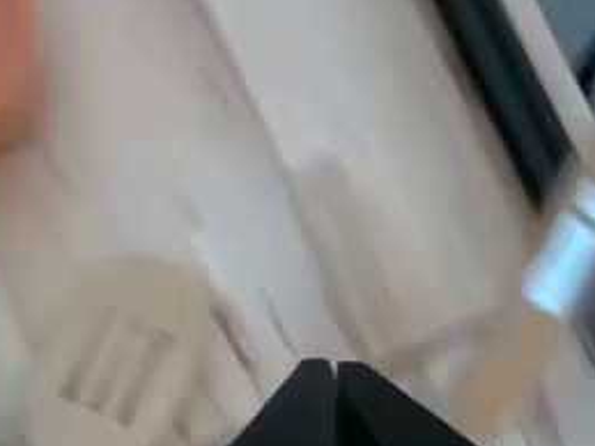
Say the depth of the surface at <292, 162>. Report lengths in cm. 33.2
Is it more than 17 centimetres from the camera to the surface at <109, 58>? yes
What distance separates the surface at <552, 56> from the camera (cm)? 33.7
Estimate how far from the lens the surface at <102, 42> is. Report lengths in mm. 330
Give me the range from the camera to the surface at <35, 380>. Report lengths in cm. 30.0
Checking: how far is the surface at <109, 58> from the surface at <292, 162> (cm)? 9.2
